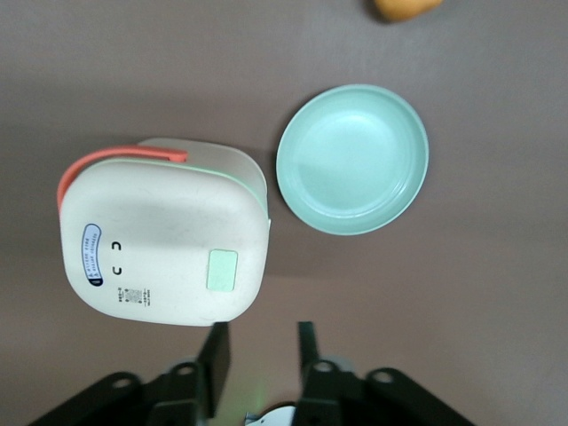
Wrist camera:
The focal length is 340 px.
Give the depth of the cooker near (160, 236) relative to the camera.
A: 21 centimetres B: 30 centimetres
B
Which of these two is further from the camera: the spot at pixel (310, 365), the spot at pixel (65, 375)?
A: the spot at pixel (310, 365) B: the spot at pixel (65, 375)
B
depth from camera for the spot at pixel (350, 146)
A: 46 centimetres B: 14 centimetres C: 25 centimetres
A
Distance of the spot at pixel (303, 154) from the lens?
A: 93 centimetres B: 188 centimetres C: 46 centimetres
C
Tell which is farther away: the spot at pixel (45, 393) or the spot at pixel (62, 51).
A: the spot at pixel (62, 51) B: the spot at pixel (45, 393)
B
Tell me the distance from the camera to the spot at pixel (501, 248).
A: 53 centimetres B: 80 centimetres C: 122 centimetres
A
